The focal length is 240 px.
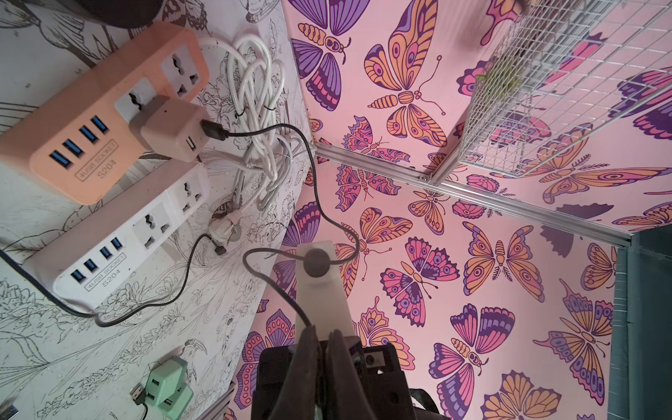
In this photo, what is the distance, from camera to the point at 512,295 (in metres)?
0.730

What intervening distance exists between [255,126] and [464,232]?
0.696 metres

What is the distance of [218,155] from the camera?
1.108 ft

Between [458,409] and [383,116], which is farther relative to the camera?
[458,409]

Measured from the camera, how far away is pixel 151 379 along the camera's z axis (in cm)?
32.4

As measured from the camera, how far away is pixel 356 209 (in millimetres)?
812

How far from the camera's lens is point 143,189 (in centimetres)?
22.2

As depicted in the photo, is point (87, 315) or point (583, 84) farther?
point (583, 84)

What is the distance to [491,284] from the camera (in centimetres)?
74.0

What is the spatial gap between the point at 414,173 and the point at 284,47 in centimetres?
54.5

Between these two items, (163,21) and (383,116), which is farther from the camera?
(383,116)

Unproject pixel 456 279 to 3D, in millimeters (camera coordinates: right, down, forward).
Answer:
(358, 193, 747)

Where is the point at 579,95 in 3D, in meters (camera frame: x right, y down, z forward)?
(0.405, -0.179, 0.423)

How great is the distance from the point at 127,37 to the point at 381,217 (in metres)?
0.711

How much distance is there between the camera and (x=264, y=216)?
0.555 metres

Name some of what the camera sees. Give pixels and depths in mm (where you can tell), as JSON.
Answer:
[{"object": "orange power strip", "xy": [83, 144], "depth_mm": 152}, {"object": "white power strip", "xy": [120, 237], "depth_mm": 197}, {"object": "thin black cable", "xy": [325, 215]}, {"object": "pink adapter", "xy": [169, 129], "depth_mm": 173}]

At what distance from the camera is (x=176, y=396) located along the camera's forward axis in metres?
0.374

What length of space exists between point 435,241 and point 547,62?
20.33 inches
